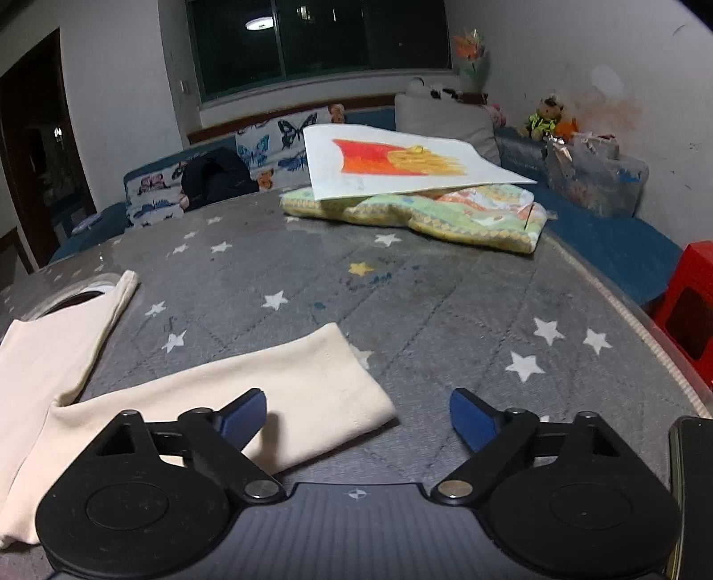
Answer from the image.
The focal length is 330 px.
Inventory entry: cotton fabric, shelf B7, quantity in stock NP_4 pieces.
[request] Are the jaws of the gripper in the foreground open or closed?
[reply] The jaws of the gripper are open.
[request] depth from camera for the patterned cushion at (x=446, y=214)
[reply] Looks like 30.3 cm.
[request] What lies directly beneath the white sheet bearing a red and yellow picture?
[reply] A green and yellow patterned cloth item
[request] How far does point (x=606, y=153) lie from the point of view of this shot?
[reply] 90.6 cm or so.
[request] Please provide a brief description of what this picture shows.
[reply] The picture shows a black gripper with blue pads in front of a grey, star-patterned surface holding a cream cloth item and a drawing on a patterned cloth item, with a blue sofa and cushions in the background.
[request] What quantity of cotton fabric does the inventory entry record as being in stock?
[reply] The recorded quantity in stock is NP_4 pieces.
